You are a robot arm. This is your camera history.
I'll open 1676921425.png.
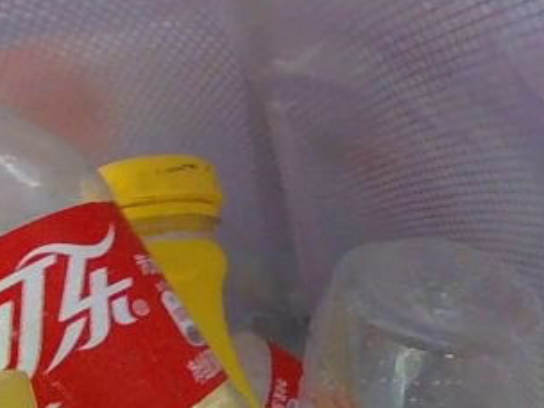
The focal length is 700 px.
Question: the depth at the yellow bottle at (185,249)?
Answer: 203 mm.

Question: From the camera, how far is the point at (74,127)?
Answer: 226 mm.

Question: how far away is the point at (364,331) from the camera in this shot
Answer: 193 mm.

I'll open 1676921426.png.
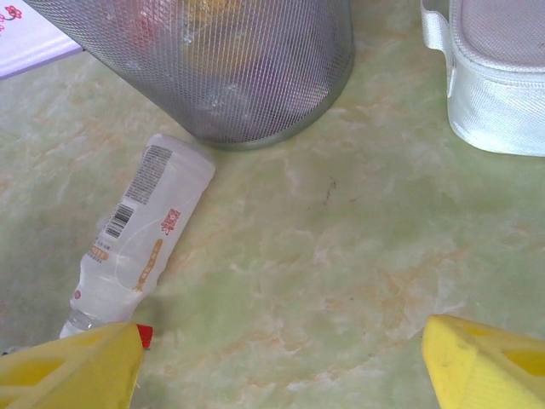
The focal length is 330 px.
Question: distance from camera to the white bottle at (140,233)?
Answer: 280 mm.

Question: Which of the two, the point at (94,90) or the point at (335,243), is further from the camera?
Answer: The point at (94,90).

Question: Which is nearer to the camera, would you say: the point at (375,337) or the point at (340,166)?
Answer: The point at (375,337).

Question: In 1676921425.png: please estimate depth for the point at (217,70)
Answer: 217 mm.

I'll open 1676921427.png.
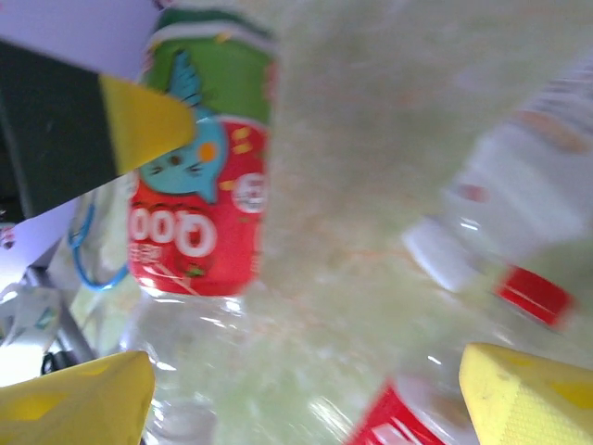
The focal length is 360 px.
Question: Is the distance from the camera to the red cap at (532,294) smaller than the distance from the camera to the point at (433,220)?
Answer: Yes.

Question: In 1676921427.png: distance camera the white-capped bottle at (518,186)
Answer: 156 mm.

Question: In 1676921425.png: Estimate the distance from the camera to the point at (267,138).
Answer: 233 mm.

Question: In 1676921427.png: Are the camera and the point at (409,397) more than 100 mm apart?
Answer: Yes.

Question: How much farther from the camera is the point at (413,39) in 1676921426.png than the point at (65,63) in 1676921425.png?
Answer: 111 mm.

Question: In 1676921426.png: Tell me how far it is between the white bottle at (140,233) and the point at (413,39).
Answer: 313 mm.

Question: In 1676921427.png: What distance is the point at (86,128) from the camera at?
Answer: 122 mm.

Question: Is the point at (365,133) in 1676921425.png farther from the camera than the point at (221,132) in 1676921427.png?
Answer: Yes.

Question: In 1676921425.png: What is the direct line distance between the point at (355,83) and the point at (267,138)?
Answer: 47 mm.

